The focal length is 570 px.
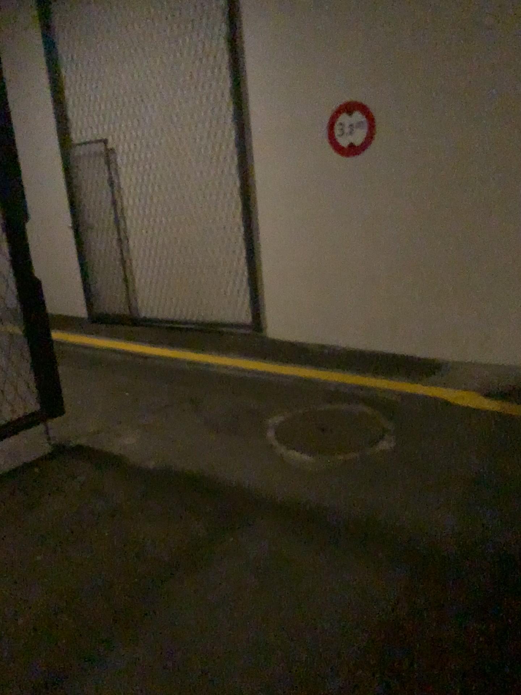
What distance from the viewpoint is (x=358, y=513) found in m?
2.56

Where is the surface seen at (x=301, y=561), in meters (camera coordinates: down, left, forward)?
(0.88, -0.17, 2.26)

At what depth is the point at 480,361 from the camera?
167 inches

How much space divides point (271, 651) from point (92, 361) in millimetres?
3587

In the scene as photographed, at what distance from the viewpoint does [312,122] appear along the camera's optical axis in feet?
14.8

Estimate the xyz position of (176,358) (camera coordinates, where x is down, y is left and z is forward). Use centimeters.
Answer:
(16, 71, 488)

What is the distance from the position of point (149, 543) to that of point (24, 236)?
1862mm

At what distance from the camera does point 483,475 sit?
110 inches

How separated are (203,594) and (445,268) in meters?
3.04

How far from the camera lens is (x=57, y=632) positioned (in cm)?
197

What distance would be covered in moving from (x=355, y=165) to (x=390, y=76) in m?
0.67

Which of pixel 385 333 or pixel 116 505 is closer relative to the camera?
pixel 116 505

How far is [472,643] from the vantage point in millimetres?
1823

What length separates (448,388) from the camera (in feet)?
12.7

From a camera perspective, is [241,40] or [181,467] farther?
[241,40]

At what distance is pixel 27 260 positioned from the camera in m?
3.28

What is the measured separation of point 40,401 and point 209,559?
1620 millimetres

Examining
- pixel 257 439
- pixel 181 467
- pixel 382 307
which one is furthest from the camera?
pixel 382 307

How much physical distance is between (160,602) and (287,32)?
414 centimetres

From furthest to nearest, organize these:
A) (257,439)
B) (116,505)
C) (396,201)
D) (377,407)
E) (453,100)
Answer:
1. (396,201)
2. (453,100)
3. (377,407)
4. (257,439)
5. (116,505)

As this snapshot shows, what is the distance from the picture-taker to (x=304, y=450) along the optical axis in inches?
125

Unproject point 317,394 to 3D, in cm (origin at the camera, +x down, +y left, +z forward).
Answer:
(37, -40, 395)

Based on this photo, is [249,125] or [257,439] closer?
[257,439]
